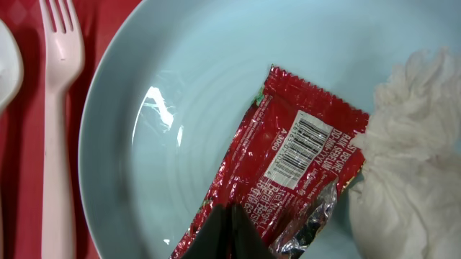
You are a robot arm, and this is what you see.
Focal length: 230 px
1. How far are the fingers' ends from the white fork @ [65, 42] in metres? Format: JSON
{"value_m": 0.124}
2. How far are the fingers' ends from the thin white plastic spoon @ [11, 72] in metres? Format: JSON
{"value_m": 0.143}
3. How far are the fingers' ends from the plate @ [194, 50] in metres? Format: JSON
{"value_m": 0.077}
